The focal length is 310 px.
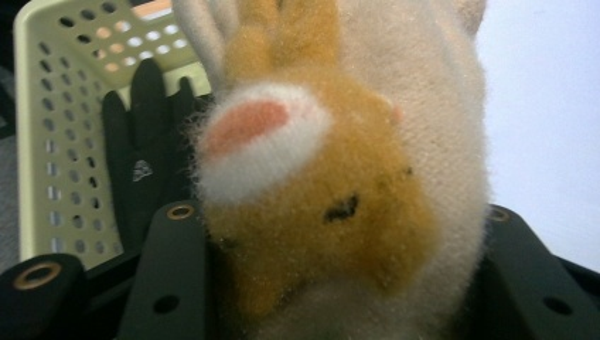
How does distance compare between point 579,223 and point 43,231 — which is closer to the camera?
point 43,231

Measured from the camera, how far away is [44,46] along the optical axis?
207mm

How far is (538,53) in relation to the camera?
249 mm

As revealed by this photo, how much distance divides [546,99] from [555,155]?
45 mm

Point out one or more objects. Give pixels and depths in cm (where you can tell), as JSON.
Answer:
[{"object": "fuzzy cream-and-tan glove", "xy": [340, 176]}, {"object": "black glove", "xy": [145, 149], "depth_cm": 21.1}]

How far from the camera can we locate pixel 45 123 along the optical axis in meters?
0.185

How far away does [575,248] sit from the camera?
0.675ft

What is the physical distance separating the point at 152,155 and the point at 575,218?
0.294 meters

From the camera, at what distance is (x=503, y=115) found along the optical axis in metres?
0.235

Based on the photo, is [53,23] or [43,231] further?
[53,23]

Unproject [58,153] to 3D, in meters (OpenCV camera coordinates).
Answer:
(-0.147, -0.010, 0.186)

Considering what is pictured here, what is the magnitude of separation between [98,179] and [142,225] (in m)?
0.050

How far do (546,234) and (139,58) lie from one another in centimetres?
33.2

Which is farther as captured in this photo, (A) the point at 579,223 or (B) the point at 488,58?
(B) the point at 488,58

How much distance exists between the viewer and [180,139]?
0.209m

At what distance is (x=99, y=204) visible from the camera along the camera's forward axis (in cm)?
20.4

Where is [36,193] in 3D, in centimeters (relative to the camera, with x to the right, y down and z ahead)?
(-14.0, 1.2, 16.2)

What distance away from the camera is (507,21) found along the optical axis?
10.19 inches
